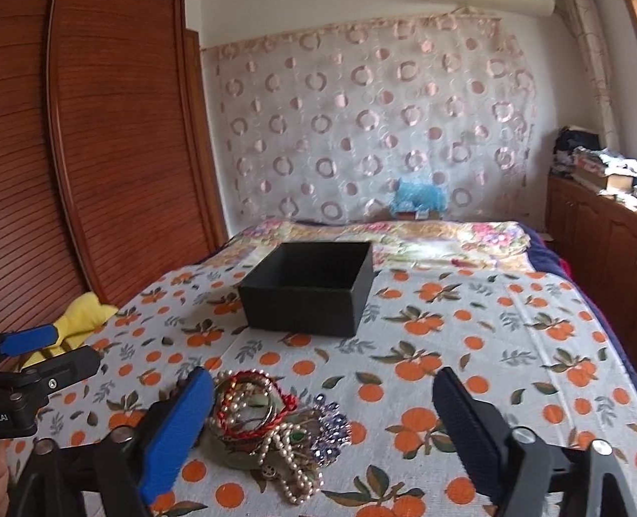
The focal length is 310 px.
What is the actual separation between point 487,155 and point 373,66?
966mm

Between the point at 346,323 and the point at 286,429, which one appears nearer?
the point at 286,429

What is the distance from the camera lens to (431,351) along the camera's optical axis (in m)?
0.270

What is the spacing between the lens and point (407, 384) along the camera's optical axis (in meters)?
0.238

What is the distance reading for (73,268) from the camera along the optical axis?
2.486 ft

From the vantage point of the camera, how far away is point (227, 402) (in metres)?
0.219

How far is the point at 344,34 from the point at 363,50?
0.609 ft

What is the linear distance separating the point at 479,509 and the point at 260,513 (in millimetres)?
142

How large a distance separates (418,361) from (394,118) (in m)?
1.984

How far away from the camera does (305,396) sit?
24.2 cm

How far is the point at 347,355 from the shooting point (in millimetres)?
283

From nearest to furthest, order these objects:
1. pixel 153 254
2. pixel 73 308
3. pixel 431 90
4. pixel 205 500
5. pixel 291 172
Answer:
pixel 205 500, pixel 73 308, pixel 153 254, pixel 431 90, pixel 291 172

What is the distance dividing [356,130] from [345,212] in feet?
1.987

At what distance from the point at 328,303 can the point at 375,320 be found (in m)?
0.067

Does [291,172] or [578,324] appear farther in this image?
[291,172]

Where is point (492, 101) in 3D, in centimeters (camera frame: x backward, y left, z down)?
(-161.5, -113.6, -107.6)

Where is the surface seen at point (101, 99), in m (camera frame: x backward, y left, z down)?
(-0.768, 0.750, -0.579)

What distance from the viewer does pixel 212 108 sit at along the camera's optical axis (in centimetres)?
214.3

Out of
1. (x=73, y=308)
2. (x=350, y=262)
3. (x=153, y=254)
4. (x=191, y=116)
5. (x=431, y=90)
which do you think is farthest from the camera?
(x=431, y=90)

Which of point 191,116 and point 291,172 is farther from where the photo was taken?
point 291,172

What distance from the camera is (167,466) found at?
0.064 m

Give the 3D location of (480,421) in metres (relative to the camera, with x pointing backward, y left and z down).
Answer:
(-0.069, -0.046, 0.045)

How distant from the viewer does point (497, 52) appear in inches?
57.46
